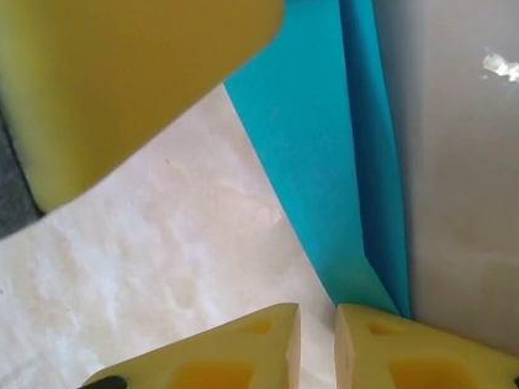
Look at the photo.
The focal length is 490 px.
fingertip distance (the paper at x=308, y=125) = 40 mm
